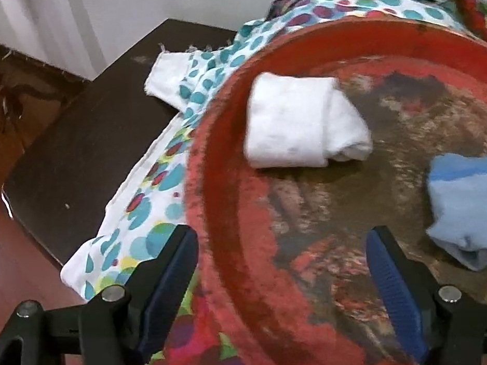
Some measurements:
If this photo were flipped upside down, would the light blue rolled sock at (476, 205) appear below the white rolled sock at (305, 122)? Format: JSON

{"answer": "no"}

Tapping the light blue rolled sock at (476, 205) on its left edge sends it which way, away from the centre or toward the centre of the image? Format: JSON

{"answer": "away from the centre"}

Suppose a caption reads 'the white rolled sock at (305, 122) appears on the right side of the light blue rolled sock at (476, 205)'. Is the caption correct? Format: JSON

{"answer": "no"}

